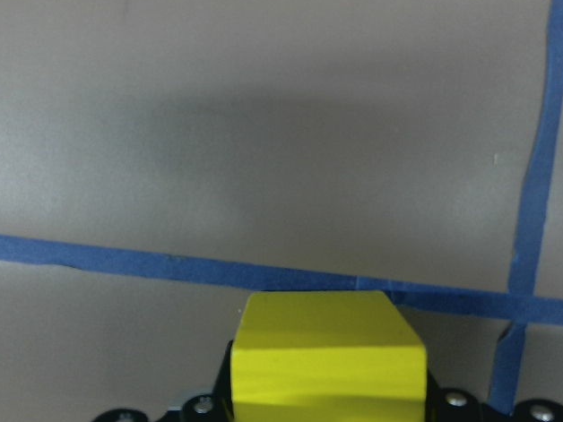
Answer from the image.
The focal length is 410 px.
The distance from the camera to point (329, 306) is 6.1 in.
From the look of it, point (491, 117) is 6.4 in from the camera.
Point (77, 185) appears at a camera distance of 6.6 in.
